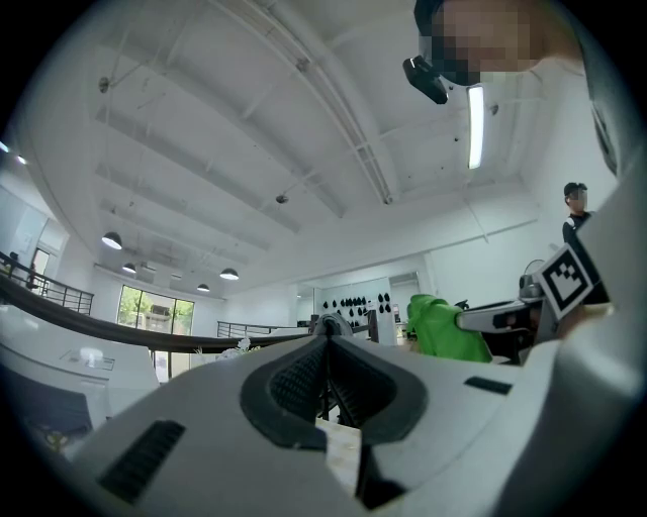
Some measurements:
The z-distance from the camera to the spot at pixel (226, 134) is 5.8ft.
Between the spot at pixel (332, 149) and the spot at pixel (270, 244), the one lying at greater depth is the spot at pixel (270, 244).
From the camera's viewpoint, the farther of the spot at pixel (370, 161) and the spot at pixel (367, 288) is the spot at pixel (367, 288).
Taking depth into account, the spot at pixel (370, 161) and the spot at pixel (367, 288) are 12.2ft apart.
